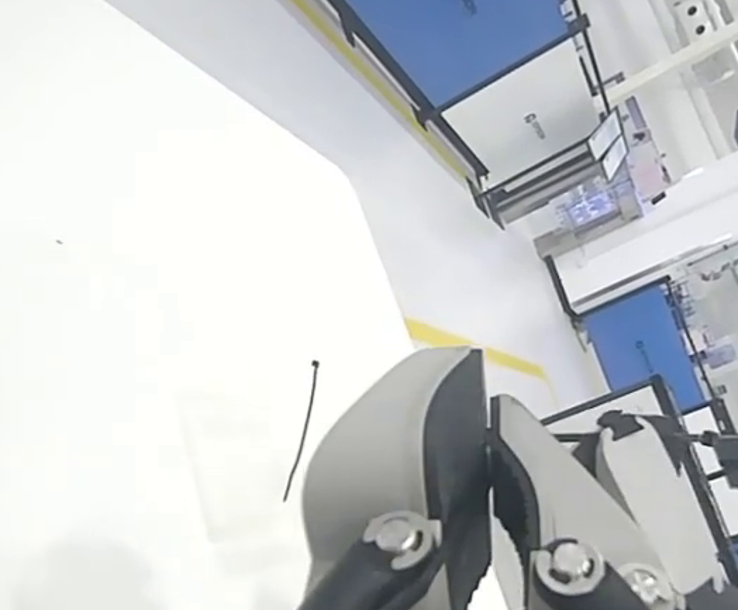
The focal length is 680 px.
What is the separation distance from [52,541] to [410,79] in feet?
9.059

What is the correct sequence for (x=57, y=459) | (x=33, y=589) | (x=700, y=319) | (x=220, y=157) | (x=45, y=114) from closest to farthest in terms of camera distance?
(x=33, y=589)
(x=57, y=459)
(x=45, y=114)
(x=220, y=157)
(x=700, y=319)

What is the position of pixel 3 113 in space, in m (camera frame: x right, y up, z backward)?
(-0.190, 0.099, -0.393)

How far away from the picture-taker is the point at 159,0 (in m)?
1.610

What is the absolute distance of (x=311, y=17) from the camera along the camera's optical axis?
93.31 inches

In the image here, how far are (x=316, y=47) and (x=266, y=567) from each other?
6.987ft

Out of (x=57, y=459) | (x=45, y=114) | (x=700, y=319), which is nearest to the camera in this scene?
(x=57, y=459)

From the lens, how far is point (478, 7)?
2576mm

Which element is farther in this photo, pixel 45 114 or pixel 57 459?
pixel 45 114

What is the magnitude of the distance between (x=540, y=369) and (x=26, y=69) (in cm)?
281.0

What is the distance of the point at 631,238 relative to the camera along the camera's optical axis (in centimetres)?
344.3

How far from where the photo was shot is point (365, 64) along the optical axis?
2640mm

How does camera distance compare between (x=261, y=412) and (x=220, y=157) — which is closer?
(x=261, y=412)

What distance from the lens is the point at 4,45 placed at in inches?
16.38

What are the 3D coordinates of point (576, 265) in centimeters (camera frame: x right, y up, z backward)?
(121.6, 23.2, -365.1)

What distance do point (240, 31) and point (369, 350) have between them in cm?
148.2

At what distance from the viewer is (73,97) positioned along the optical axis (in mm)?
446

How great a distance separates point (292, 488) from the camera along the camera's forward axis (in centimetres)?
45.2

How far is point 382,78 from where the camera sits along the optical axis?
9.119ft

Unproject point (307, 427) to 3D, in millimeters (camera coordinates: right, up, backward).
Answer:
(-46, -95, -496)

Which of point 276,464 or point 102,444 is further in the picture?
point 276,464

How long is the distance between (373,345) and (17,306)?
0.353 metres

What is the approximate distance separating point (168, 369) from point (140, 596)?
136mm
